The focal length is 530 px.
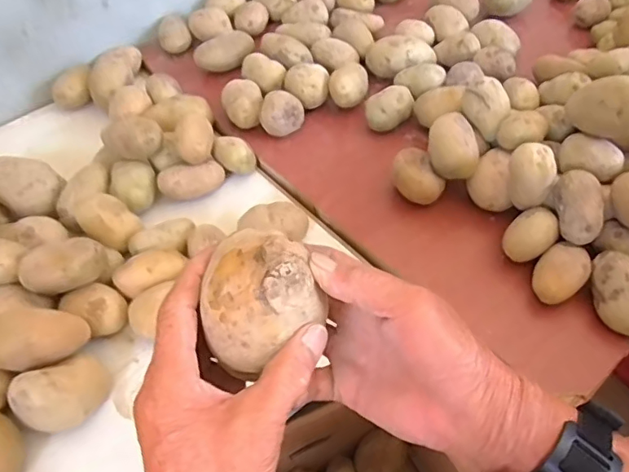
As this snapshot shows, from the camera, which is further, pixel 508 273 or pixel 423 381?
pixel 508 273

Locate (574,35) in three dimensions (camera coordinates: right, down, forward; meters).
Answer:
(0.416, -0.319, 0.812)

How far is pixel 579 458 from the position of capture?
0.258 m

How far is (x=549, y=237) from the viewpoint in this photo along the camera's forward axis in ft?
1.638

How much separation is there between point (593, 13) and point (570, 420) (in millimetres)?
710

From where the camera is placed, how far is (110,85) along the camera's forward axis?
759mm

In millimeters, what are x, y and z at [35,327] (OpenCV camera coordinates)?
(-233, 79, 488)

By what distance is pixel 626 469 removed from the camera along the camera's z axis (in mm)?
260

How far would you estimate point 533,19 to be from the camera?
87.3 cm

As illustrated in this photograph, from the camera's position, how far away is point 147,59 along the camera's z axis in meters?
0.832

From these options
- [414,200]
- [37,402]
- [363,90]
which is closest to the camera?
[37,402]

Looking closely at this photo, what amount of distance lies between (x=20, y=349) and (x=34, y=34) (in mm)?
464

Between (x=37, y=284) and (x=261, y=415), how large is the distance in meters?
0.345

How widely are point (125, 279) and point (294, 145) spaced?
0.860ft

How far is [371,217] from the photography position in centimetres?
59.8

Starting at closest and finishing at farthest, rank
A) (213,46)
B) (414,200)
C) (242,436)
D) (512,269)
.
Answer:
(242,436)
(512,269)
(414,200)
(213,46)

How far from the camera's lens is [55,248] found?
524 mm

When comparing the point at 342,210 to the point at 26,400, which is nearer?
the point at 26,400

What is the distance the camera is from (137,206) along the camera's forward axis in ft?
2.090

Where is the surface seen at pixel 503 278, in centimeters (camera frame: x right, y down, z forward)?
(19.7, 4.4, 53.0)

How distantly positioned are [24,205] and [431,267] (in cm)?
44.3

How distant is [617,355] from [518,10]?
57.8 cm

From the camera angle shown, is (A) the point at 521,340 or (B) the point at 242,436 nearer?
(B) the point at 242,436
